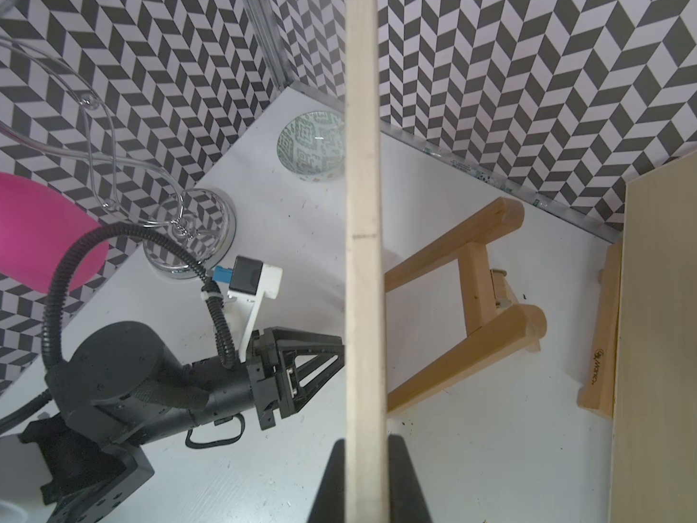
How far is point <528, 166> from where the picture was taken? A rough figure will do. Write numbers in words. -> forty-six centimetres
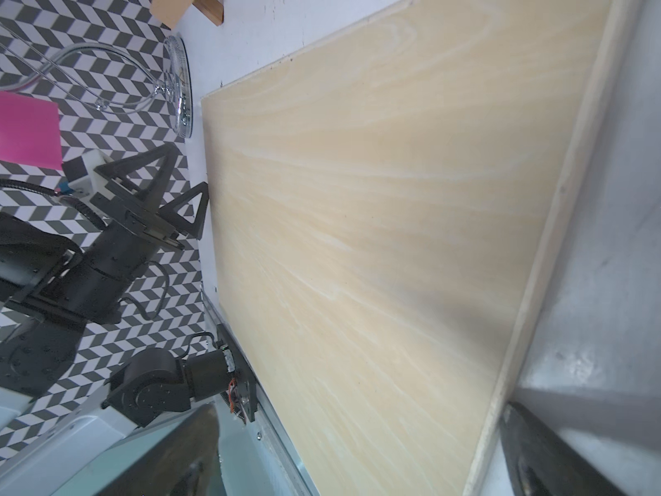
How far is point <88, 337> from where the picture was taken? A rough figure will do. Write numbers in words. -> fifty-nine centimetres
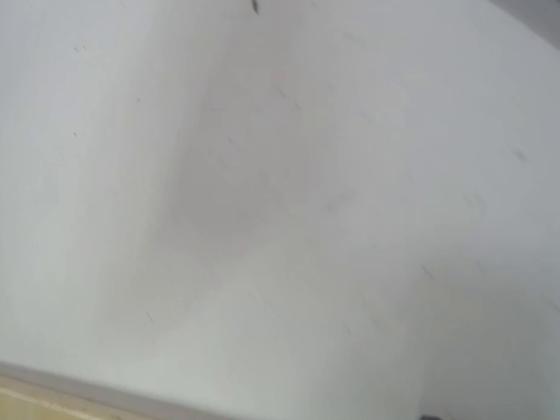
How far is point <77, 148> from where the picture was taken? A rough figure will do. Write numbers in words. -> sixteen centimetres
